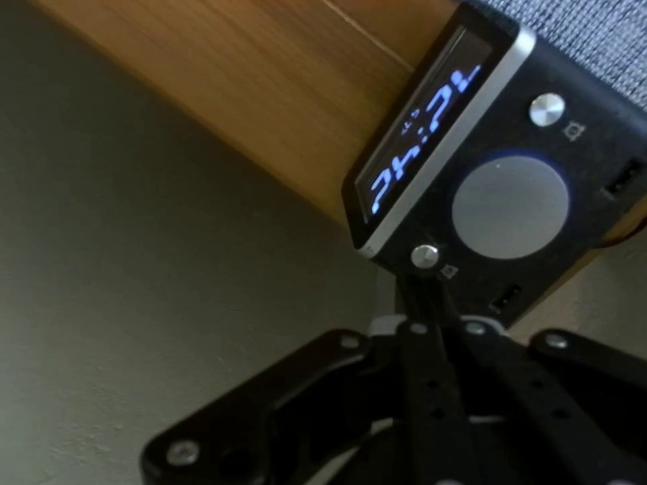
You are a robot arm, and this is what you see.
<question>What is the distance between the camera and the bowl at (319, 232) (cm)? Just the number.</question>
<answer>Not in frame.</answer>
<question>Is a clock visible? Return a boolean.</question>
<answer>True</answer>
